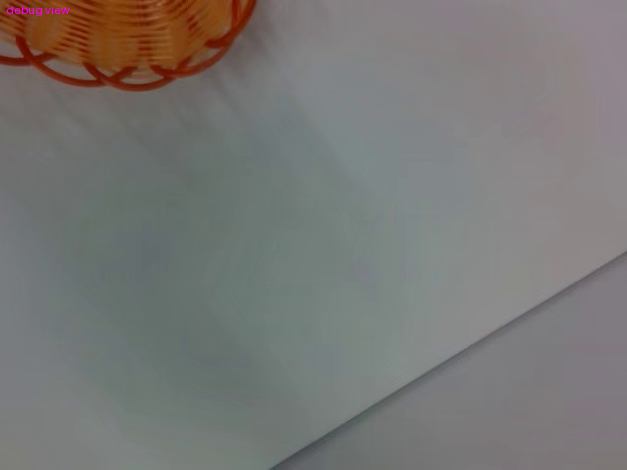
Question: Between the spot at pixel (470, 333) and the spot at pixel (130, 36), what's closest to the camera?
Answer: the spot at pixel (130, 36)

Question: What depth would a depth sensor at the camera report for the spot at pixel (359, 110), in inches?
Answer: roughly 11.8 in

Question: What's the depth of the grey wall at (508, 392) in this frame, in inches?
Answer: roughly 12.5 in

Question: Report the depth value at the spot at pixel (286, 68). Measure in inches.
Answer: roughly 11.5 in

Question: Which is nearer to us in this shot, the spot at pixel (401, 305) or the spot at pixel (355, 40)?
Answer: the spot at pixel (355, 40)

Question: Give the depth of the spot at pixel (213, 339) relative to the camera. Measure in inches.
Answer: roughly 13.9 in

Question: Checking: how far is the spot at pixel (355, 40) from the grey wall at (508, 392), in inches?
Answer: roughly 7.8 in

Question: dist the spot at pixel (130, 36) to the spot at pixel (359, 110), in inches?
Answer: roughly 4.4 in

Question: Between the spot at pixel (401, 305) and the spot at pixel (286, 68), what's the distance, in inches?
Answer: roughly 5.8 in

